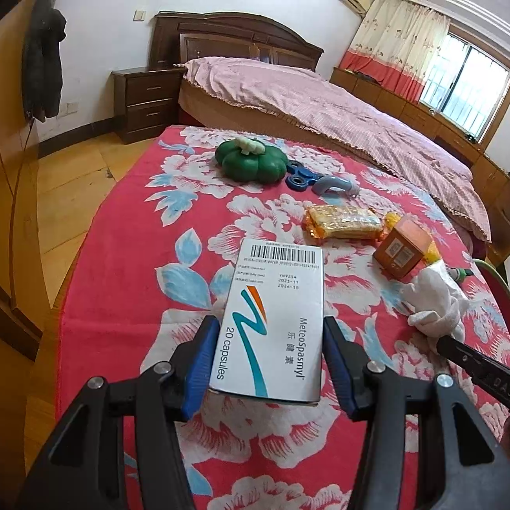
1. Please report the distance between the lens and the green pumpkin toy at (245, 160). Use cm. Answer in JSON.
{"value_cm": 26.4}
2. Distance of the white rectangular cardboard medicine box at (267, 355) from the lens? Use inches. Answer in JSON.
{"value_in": 4.0}
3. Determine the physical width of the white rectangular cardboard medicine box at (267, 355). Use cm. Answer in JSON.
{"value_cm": 4.7}
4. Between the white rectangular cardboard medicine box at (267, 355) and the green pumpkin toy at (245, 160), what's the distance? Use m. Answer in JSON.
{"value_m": 0.229}
